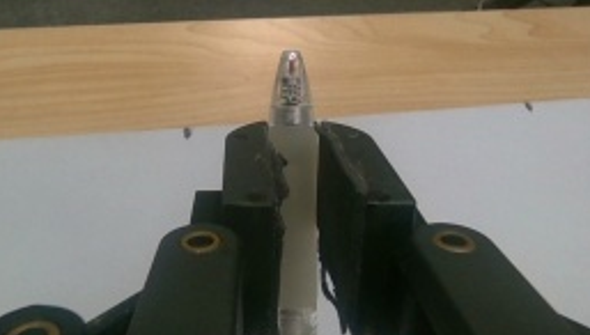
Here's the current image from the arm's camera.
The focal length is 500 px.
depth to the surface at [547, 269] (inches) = 10.0
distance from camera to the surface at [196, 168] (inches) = 9.7
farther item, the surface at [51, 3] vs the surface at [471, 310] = surface at [51, 3]
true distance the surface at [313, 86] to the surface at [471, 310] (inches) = 10.3
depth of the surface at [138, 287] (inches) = 8.3
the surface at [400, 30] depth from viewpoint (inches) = 14.1
